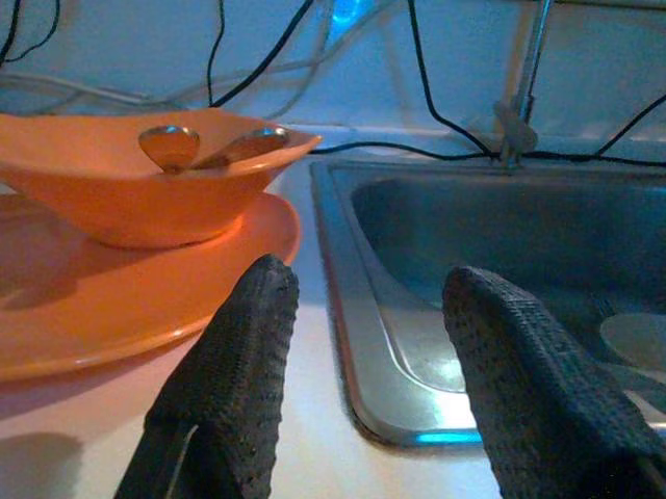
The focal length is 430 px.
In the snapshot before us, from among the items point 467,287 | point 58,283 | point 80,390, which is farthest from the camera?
point 58,283

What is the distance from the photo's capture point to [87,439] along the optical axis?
129mm

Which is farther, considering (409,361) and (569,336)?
(409,361)

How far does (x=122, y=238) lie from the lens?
22.5cm

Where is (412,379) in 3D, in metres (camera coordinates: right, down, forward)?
(0.028, 0.049, 0.158)

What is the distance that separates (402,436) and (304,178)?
34.4 centimetres

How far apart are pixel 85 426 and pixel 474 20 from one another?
0.559 metres

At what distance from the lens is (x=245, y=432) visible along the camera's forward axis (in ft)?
0.200

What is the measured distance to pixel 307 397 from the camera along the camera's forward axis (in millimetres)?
151

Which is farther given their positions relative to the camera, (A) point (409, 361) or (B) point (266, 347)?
(A) point (409, 361)

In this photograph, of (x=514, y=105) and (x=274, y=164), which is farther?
(x=514, y=105)

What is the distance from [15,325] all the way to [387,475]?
0.504 ft

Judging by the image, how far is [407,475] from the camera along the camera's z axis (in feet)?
0.410

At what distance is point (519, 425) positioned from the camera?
0.217ft

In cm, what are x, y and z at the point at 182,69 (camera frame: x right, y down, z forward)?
(-18.5, -21.3, 49.4)

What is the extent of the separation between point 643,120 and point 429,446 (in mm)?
655

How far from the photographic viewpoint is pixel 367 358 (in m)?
0.168

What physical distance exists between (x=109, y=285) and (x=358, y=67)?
1.403 ft

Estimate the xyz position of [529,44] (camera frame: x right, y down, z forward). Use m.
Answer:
(0.225, -0.243, 0.494)

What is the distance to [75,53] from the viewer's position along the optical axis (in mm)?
480

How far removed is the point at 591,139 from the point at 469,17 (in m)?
0.254

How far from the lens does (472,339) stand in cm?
8.7

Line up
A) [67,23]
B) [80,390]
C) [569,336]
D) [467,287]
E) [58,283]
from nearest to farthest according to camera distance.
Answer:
1. [569,336]
2. [467,287]
3. [80,390]
4. [58,283]
5. [67,23]
